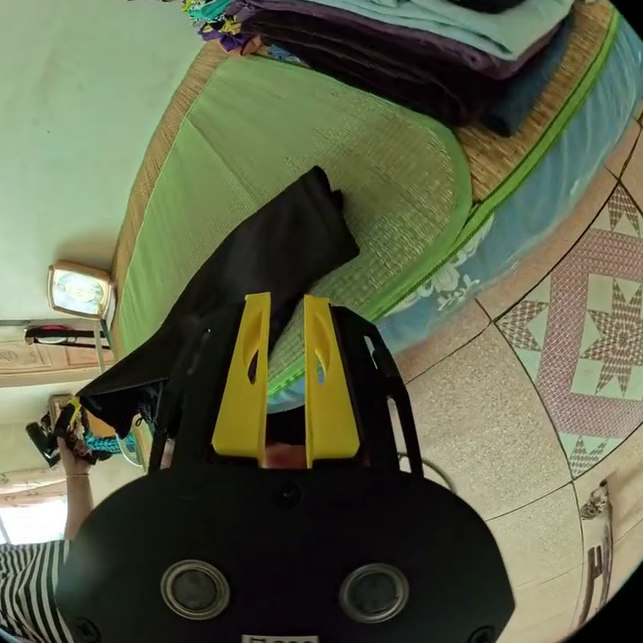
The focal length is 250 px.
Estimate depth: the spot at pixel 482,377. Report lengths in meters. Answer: About 0.545 meters.
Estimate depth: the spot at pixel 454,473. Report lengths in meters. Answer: About 0.593 meters.
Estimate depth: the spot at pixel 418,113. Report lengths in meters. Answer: About 0.155 meters.
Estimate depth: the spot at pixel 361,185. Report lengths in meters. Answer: About 0.198 meters.
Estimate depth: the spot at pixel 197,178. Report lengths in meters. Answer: About 0.358 meters.
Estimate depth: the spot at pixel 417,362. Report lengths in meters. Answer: About 0.634 meters.
